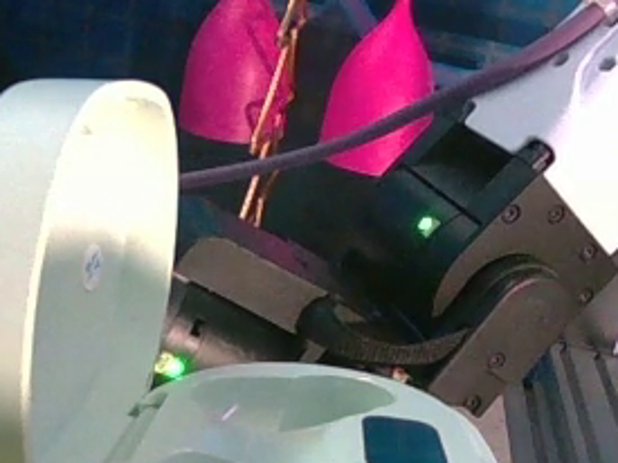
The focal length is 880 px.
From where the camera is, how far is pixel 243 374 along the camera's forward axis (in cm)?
9.7

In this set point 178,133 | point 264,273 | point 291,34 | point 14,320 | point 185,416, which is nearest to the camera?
point 14,320

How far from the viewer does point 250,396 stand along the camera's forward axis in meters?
0.093

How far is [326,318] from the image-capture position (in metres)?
0.283

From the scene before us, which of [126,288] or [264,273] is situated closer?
[126,288]

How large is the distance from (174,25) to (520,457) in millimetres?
433

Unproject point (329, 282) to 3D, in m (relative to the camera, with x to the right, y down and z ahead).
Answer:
(0.007, 0.017, 0.299)

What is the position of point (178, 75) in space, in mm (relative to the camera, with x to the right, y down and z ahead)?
(-110, -132, 737)

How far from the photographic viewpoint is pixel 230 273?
271mm

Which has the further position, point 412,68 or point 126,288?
point 412,68

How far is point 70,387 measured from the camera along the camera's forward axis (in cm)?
8.0

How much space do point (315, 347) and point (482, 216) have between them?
0.227 ft

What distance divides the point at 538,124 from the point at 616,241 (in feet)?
0.162

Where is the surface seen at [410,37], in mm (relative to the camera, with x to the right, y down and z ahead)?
(71, -137, 621)

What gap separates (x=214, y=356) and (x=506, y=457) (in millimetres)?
374

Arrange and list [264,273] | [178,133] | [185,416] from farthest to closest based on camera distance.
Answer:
[178,133] > [264,273] > [185,416]

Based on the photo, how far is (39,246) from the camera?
61 mm

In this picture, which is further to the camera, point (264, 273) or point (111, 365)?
point (264, 273)

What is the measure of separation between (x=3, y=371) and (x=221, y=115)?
59.0 cm

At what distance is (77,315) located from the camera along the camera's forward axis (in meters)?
0.083

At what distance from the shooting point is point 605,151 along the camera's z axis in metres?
0.290

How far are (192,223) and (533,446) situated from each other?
17.30 inches

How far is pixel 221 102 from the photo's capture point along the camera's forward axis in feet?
2.098
